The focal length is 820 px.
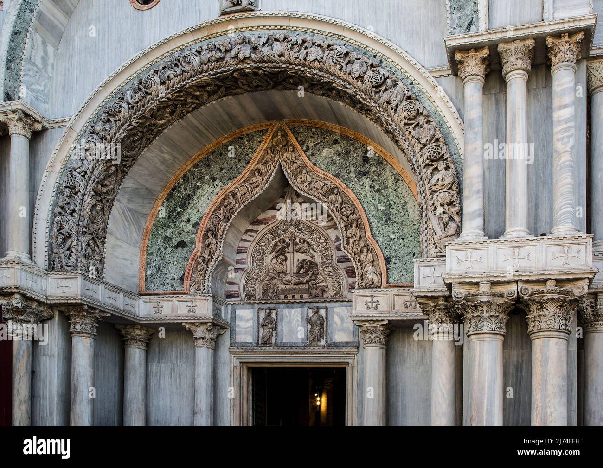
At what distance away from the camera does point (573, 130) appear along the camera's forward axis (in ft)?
36.0

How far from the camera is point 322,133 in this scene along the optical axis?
1495cm

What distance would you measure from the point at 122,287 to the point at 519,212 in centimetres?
742

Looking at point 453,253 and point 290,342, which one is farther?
point 290,342

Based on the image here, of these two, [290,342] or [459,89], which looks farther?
[290,342]

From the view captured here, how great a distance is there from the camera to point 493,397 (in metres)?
10.7

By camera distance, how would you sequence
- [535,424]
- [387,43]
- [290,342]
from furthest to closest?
1. [290,342]
2. [387,43]
3. [535,424]

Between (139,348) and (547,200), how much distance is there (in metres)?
7.98

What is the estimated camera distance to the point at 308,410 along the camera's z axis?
2136cm

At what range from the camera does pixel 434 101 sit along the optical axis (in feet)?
40.4

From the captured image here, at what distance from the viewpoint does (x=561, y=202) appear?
35.5ft

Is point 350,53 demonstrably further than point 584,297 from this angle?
Yes

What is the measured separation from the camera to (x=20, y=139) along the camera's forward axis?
13805 millimetres

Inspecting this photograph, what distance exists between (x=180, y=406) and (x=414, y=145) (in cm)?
665

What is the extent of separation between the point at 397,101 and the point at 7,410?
7.89 metres

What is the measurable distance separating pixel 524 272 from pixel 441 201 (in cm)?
176

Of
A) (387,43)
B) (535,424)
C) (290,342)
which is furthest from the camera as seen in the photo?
(290,342)

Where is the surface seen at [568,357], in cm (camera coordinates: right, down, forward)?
(353, 163, 1079)

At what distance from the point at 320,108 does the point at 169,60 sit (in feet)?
8.98

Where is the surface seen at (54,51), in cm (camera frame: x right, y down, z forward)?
(-452, -335, 1495)

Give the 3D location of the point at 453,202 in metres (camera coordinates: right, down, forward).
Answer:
(2.19, -0.45, 11.75)

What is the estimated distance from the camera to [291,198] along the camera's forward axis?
51.5ft

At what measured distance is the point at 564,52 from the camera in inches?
442
